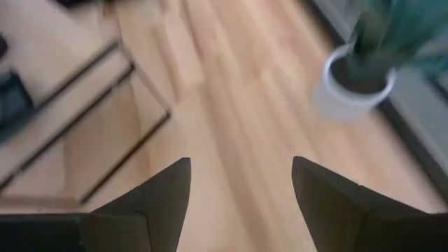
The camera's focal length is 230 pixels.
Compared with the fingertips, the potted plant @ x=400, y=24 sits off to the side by 0.187 metres to the right.
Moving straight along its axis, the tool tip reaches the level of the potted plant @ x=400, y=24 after 0.179 metres.
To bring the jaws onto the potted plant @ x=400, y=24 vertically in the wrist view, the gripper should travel 0.076 metres up.
